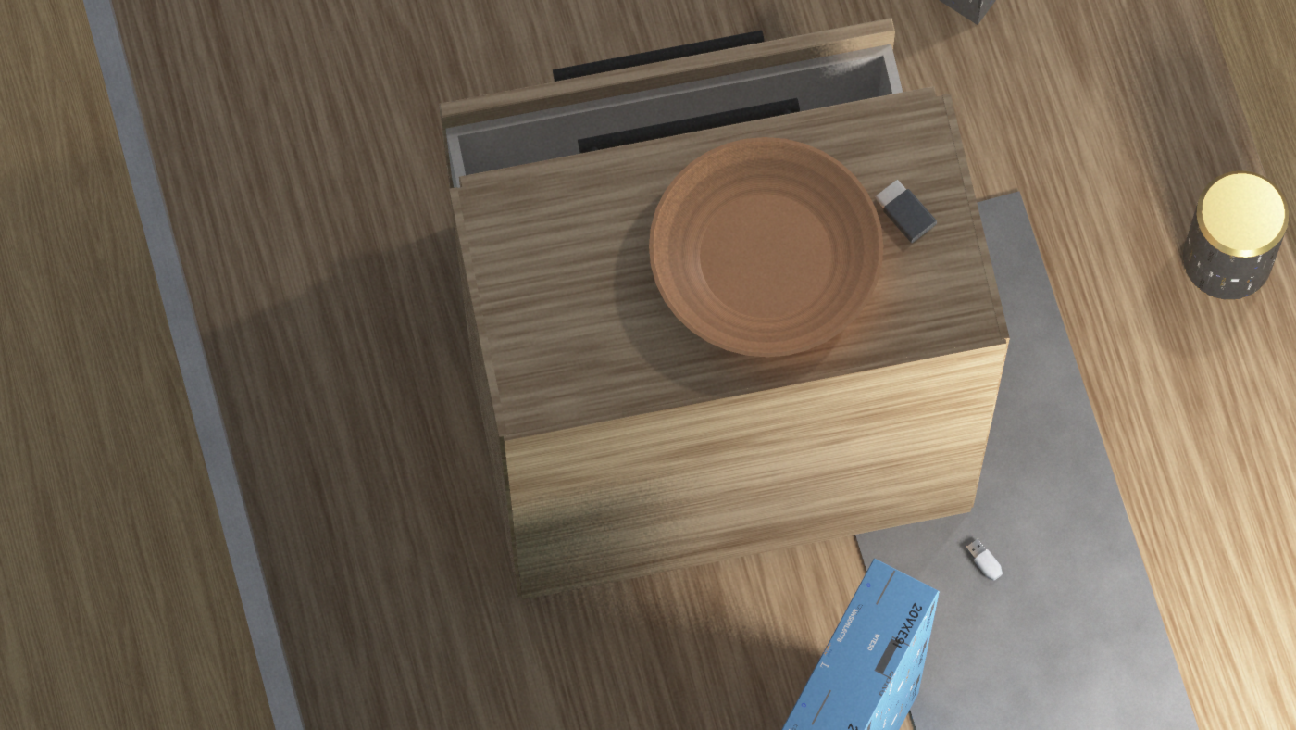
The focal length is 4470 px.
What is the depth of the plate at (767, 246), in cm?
322.3
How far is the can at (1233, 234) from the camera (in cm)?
354.7
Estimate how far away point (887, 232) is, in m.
3.25
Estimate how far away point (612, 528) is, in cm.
346.1
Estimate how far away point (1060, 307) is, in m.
3.68
